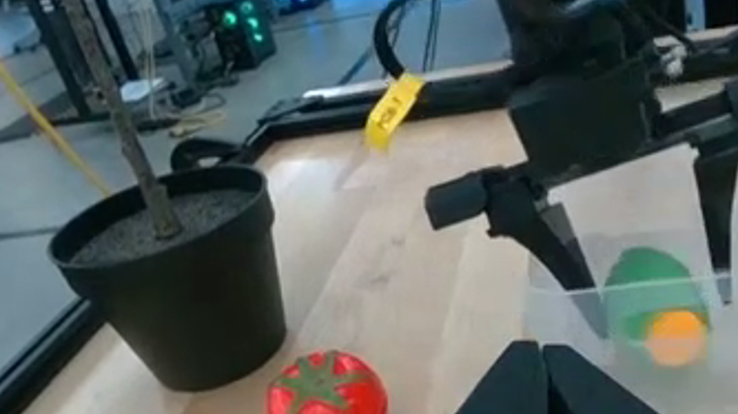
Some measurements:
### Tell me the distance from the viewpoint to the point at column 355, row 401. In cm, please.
32.3 cm.

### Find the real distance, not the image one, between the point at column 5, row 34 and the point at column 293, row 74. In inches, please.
93.8 in.

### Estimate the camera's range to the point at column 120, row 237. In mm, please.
440 mm.

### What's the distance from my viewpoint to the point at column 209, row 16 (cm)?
480.7 cm.

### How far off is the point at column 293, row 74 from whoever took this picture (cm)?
447.3 cm.

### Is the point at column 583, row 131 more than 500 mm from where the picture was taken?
No.

